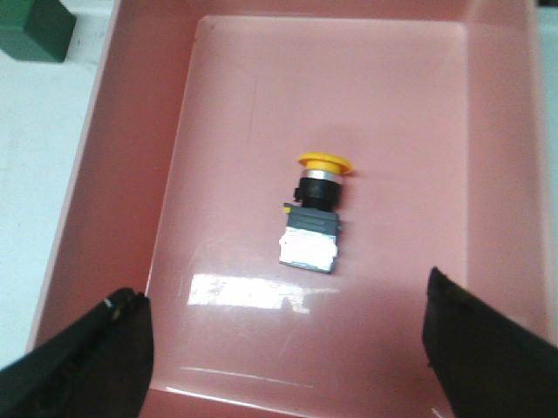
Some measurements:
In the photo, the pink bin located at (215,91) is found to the left of the gripper.
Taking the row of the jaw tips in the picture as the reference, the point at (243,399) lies below it.
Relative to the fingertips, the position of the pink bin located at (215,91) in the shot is higher.
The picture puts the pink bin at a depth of 35 cm.
